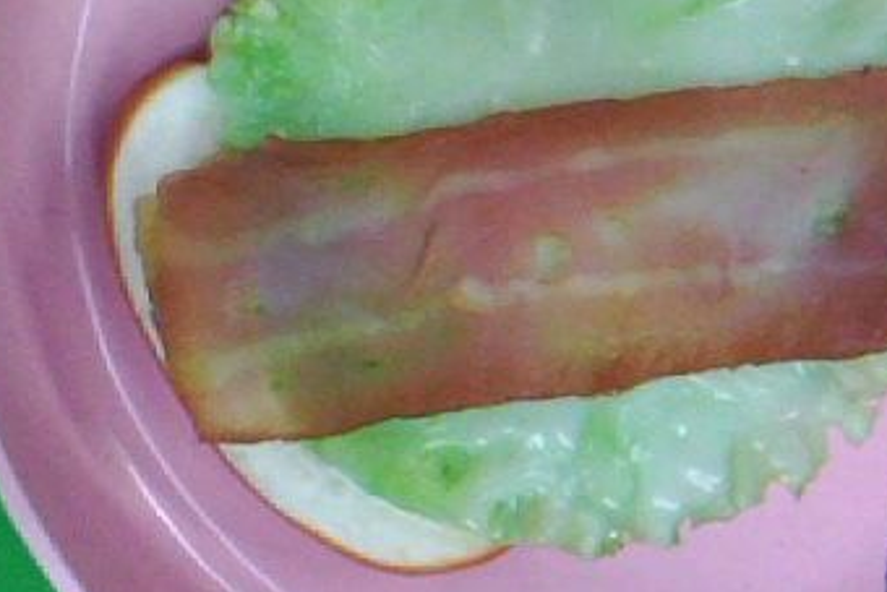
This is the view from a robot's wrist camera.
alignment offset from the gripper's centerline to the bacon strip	3.1 cm right and 0.1 cm up.
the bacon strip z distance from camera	18.0 cm.
